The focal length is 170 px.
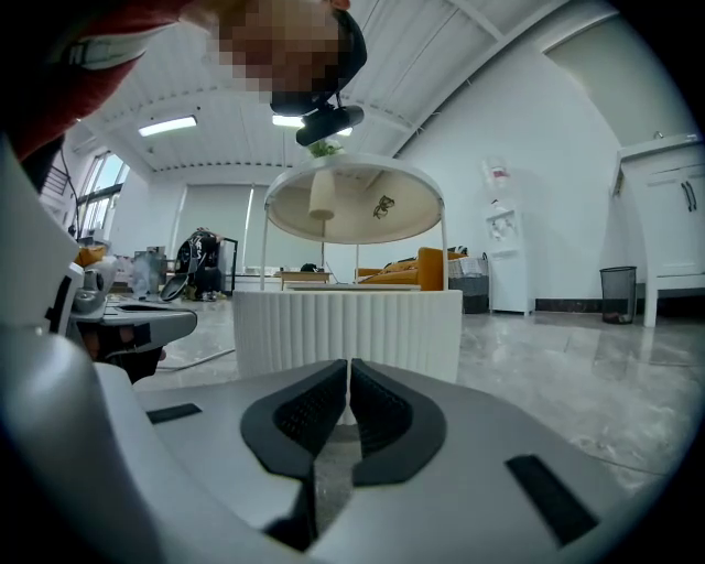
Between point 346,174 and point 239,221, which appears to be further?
point 239,221

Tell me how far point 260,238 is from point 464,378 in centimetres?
409.3

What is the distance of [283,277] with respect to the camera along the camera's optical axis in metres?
2.695

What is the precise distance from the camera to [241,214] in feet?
10.843

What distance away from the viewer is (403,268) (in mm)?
2076

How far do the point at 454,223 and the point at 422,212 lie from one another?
165.2cm

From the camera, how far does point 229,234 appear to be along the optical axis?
3.221 metres

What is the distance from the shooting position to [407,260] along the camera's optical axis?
8.282 ft

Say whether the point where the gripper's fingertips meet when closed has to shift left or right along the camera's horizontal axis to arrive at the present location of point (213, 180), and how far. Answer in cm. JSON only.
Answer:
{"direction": "left", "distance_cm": 330.2}

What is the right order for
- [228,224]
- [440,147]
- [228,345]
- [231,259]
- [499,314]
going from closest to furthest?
[228,345] → [499,314] → [440,147] → [231,259] → [228,224]

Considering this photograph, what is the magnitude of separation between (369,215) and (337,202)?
0.144 metres

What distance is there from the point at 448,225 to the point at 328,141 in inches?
72.02

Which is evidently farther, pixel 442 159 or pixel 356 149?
pixel 356 149

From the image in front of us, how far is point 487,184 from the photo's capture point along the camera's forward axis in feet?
3.559

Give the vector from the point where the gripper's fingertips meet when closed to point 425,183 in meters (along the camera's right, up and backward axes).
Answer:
(0.177, 0.274, -0.227)

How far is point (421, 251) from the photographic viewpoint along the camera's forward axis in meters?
1.368

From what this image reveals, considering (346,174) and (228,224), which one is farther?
(228,224)

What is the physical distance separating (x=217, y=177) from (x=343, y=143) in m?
3.044

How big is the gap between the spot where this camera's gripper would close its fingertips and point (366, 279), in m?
2.413

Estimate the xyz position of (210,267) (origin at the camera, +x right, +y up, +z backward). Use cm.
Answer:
(-224.1, 19.3, -217.5)

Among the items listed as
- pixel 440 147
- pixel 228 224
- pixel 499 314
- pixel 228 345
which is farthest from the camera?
pixel 228 224

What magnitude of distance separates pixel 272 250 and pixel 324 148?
3.453 meters

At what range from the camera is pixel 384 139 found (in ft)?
8.440

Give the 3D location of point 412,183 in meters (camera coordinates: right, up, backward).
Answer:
(0.147, 0.233, -0.358)

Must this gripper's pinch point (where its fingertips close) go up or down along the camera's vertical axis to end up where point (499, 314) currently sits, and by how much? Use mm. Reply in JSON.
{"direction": "down", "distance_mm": 208}

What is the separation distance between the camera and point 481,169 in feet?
3.653

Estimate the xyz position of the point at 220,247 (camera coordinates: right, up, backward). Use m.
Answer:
(-2.346, 0.573, -2.499)
